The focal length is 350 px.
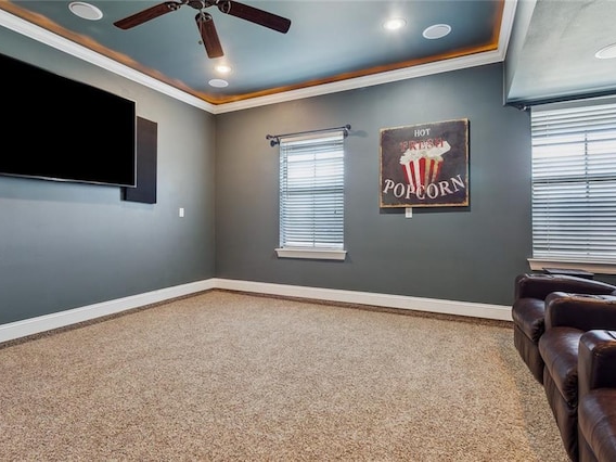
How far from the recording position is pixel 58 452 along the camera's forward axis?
151 cm

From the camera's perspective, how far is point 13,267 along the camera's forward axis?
3.02 m

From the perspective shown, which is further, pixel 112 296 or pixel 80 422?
pixel 112 296

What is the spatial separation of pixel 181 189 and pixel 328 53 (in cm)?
262

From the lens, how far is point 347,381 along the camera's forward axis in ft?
7.43

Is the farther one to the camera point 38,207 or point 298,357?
point 38,207

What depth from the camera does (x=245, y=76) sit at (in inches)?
172

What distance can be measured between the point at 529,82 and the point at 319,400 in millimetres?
3197

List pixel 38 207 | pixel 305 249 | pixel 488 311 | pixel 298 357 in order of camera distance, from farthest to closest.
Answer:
pixel 305 249 → pixel 488 311 → pixel 38 207 → pixel 298 357

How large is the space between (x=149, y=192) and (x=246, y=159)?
150 centimetres

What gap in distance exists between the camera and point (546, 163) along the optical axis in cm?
356

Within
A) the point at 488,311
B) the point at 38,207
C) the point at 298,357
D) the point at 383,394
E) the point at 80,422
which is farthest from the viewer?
the point at 488,311

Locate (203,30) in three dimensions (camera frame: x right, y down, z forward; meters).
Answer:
(-0.78, -1.49, 2.55)

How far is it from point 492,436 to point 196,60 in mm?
4275

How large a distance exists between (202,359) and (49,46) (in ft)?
10.9

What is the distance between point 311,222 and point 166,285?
2.13 metres

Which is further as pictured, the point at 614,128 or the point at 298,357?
the point at 614,128

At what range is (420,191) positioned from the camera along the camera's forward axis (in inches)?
160

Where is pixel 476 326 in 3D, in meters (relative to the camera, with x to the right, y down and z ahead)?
(1.68, 0.96, 3.50)

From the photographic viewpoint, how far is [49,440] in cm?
160

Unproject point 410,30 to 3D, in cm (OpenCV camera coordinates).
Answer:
(98, -192, 335)

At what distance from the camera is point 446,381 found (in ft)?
7.48

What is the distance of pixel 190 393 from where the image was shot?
207 cm
